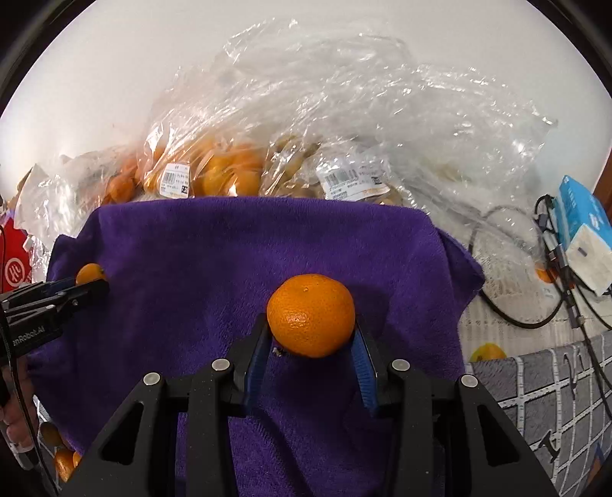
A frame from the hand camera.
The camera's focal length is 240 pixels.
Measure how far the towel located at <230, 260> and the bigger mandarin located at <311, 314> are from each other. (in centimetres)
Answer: 9.0 cm.
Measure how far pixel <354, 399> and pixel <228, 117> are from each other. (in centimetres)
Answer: 26.5 cm.
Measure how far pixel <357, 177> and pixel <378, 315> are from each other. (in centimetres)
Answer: 9.8 cm.
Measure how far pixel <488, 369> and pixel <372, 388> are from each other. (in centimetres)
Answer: 9.9 cm.
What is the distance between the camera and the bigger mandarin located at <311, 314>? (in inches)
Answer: 3.8 in.
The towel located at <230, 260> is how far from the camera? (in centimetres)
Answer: 16.1 cm.
